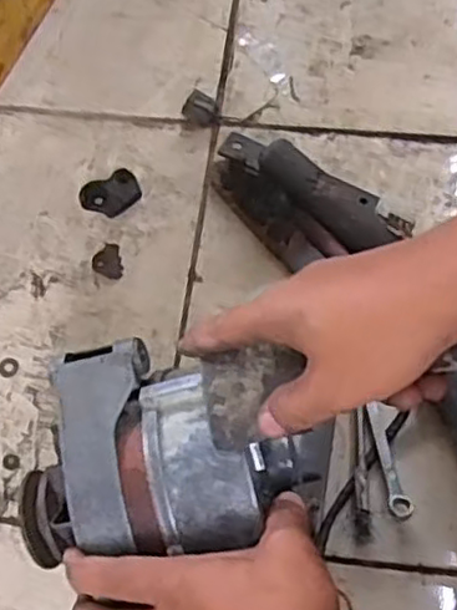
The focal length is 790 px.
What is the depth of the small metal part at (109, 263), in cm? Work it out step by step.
Edges: (107, 243), (107, 278)
Actual size ≈ 3.3 cm
Apparent size = 278 - 243 = 35 px
Distance = focal length * actual size / apparent size = 790 * 3.3 / 35 = 74.5 cm
